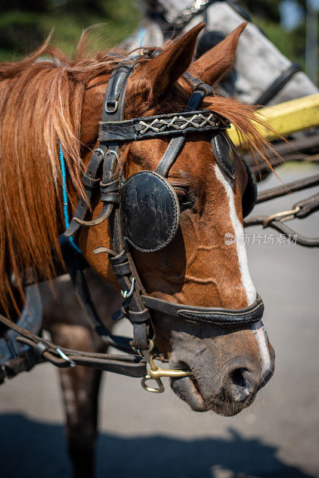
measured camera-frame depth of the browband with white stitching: 85.7 cm.
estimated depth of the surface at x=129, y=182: 86.6 cm.
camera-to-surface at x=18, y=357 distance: 109.6 cm.
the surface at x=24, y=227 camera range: 97.2 cm.
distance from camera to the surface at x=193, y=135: 86.8 cm.
